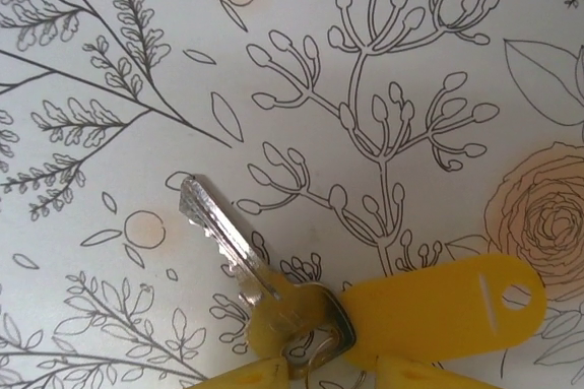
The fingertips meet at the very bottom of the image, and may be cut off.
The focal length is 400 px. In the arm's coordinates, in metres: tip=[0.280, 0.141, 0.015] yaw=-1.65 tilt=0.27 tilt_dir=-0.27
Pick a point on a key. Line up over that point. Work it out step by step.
Key: at (287, 310)
Where the gripper would land: (331, 364)
Error right in the picture ≈ -0.010 m
Error up in the picture ≈ 0.015 m
Picture right, in the arm's axes = (cos(yaw), sin(yaw)) = (cos(-1.65), sin(-1.65)) = (-0.079, -0.997)
Picture up, in the arm's axes = (-sin(yaw), cos(yaw)) = (0.997, -0.079)
Move = error right * picture right + error up * picture up = -0.010 * (-0.079, -0.997) + 0.015 * (0.997, -0.079) = (0.016, 0.009) m
Target = tip + move = (0.280, 0.141) + (0.016, 0.009) = (0.296, 0.150) m
Length of the move = sqrt(0.016^2 + 0.009^2) = 0.018 m
Lined up before the move (within 0.02 m)? 0.018 < 0.02, so yes
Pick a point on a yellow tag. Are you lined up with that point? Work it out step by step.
Yellow tag: at (443, 312)
Where the gripper would land: (331, 364)
Error right in the picture ≈ 0.027 m
Error up in the picture ≈ 0.013 m
Picture right, in the arm's axes = (cos(yaw), sin(yaw)) = (cos(-1.65), sin(-1.65)) = (-0.079, -0.997)
Picture up, in the arm's axes = (-sin(yaw), cos(yaw)) = (0.997, -0.079)
Move = error right * picture right + error up * picture up = 0.027 * (-0.079, -0.997) + 0.013 * (0.997, -0.079) = (0.011, -0.028) m
Target = tip + move = (0.280, 0.141) + (0.011, -0.028) = (0.291, 0.113) m
Length of the move = sqrt(0.011^2 + (-0.028)^2) = 0.030 m
Lined up (within 0.02 m)? 0.030 >= 0.02, so no
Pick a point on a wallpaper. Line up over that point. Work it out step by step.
Wallpaper: at (384, 127)
Where the gripper would land: (331, 364)
Error right in the picture ≈ 0.012 m
Error up in the picture ≈ 0.056 m
Picture right, in the arm's axes = (cos(yaw), sin(yaw)) = (cos(-1.65), sin(-1.65)) = (-0.079, -0.997)
Picture up, in the arm's axes = (-sin(yaw), cos(yaw)) = (0.997, -0.079)
Move = error right * picture right + error up * picture up = 0.012 * (-0.079, -0.997) + 0.056 * (0.997, -0.079) = (0.055, -0.016) m
Target = tip + move = (0.280, 0.141) + (0.055, -0.016) = (0.335, 0.125) m
Length of the move = sqrt(0.055^2 + (-0.016)^2) = 0.057 m
Lined up before the move (within 0.02 m)? 0.057 >= 0.02, so no
